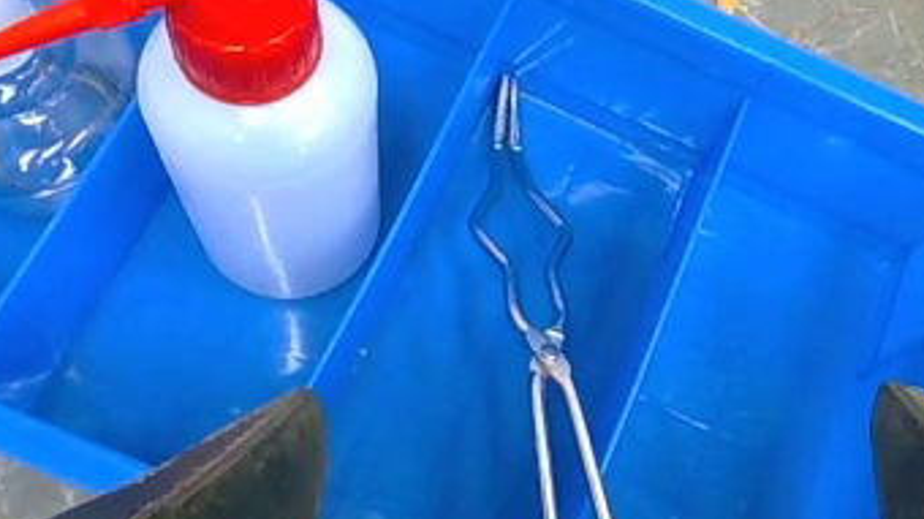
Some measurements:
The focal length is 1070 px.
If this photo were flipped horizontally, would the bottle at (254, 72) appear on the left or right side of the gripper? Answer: right
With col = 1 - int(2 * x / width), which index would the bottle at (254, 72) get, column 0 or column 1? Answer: column 1
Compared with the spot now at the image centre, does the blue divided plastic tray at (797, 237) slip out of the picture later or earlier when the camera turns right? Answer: later
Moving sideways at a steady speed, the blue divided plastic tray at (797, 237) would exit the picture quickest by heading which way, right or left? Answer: right
